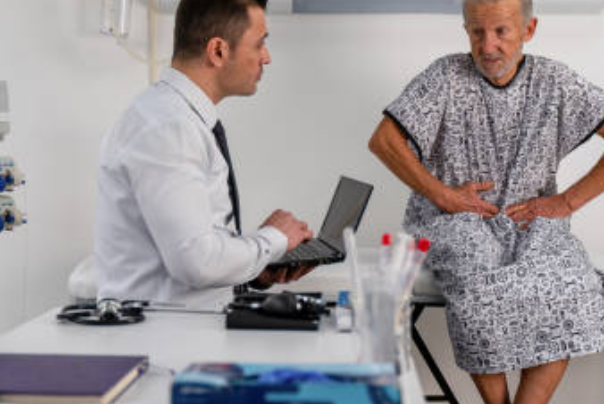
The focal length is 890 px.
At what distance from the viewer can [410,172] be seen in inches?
101

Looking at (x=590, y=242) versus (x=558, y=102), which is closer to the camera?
(x=558, y=102)

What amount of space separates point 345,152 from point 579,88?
949 mm

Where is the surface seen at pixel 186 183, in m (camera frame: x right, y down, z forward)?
(-0.21, -0.03, 1.60)

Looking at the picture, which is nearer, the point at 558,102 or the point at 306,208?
the point at 558,102

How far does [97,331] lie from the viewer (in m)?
1.34

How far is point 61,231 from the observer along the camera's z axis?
10.7 ft

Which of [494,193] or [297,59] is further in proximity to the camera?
[297,59]

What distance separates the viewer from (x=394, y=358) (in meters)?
0.94

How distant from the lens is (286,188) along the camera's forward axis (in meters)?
3.25

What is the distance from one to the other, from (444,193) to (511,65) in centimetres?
40

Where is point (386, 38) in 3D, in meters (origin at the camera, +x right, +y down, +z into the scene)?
(0.30, -0.58, 3.20)

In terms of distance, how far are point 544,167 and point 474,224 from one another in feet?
0.99

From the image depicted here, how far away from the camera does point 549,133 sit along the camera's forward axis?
2.52 m

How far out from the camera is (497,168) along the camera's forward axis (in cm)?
255

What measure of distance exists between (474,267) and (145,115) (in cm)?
100

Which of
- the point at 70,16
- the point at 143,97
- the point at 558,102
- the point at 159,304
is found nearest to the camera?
the point at 159,304

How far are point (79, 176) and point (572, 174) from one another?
177 centimetres

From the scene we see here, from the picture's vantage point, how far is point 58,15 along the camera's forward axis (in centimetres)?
321

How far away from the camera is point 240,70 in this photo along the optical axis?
1978 mm

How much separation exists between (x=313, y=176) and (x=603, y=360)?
4.09 feet

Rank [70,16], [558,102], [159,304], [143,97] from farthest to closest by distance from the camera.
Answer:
[70,16], [558,102], [143,97], [159,304]

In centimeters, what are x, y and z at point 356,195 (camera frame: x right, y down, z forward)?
(13, -2, 218)
